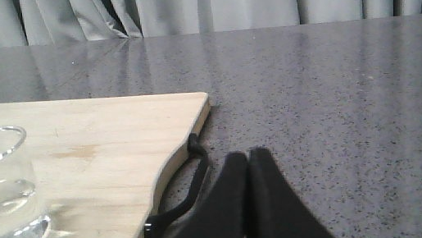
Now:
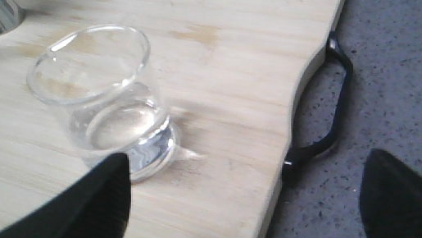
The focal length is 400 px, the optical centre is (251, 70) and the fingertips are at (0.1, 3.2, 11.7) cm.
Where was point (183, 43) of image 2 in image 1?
[65, 160]
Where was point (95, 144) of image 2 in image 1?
out of view
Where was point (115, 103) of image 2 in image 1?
out of view
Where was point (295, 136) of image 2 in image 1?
[160, 210]
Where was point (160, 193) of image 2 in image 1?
out of view
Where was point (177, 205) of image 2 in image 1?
out of view
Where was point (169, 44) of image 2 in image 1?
[51, 163]
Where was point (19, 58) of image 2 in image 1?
out of view
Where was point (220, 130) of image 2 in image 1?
[92, 212]
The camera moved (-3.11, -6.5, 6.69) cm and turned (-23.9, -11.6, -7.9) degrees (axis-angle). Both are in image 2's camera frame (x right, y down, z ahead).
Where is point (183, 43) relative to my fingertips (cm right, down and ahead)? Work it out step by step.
Same point in image 1: (65, 160)
Lens distortion: small
With the camera's turn undone = (65, 160) rotated by (23.9, 11.6, 7.9) degrees = (158, -29)
Disparity in y = -29 - 43 = -72 px
Pixels from centre = -29 - 70 = -99 px
Depth = (focal length · move down - pixels from centre · move ahead) / disparity = (400 · (-6.5) - (-99) · 6.69) / (-72) = (-2600 - (-662.31)) / (-72) = -1937.69 / (-72) = 26.9 cm
Right of the camera = (x - centre x) · depth / focal length = (183 - 251) · 26.9 / 400 = -4.6 cm
Down from the camera = (y - centre y) · depth / focal length = (43 - 70) · 26.9 / 400 = -1.8 cm
From the fingertips = (right, down, depth) - fingertips = (-4.6, -1.8, 26.9) - (0.1, 3.2, 11.7) = (-4.7, -5.0, 15.2) cm
Between the fingers? no
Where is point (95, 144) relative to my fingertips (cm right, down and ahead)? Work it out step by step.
Same point in image 1: out of view, so can't triangulate
Depth by eye ≈ 18.7 cm
Right of the camera = (x - centre x) · depth / focal length = (95 - 251) · 18.7 / 400 = -7.3 cm
Down from the camera = (y - centre y) · depth / focal length = (144 - 70) · 18.7 / 400 = 3.5 cm
From the fingertips = (right, down, depth) - fingertips = (-7.3, 3.5, 18.7) - (0.1, 3.2, 11.7) = (-7.4, 0.3, 7.0) cm
Between the fingers? no
